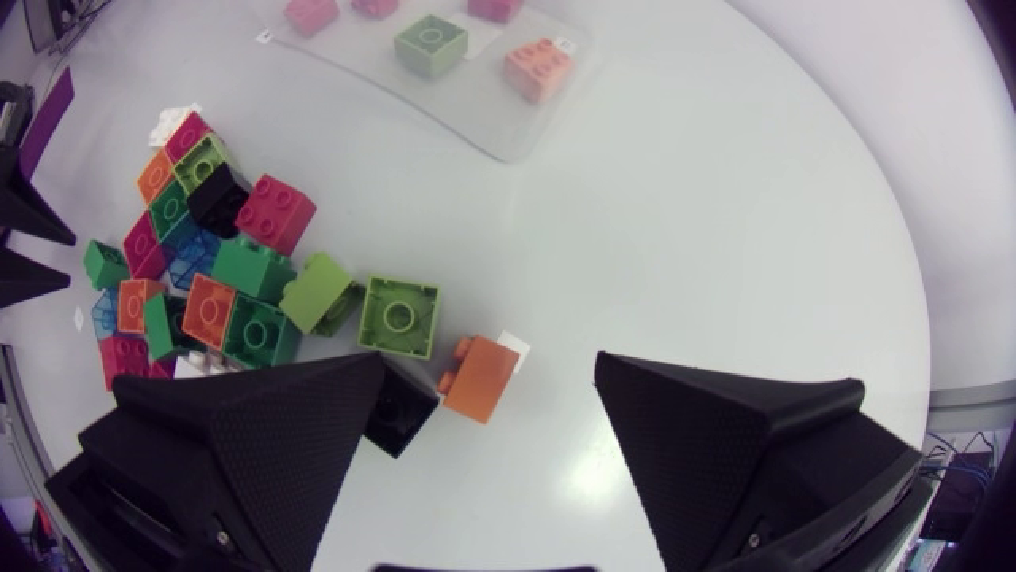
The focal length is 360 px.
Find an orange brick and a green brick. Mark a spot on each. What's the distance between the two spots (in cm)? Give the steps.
Orange brick: at (470, 388), depth ~ 13.2 cm
Green brick: at (400, 307), depth ~ 15.0 cm
Difference in the image plane ~ 4.2 cm
Depth difference = 15.0 - 13.2 = 1.8 cm
Straight-line distance = sqrt(difference in the image plane**2 + depth difference**2) = sqrt(4.2**2 + 1.8**2) = 4.6 cm
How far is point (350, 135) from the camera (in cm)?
18.5
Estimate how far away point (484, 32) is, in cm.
20.9
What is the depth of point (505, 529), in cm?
14.7
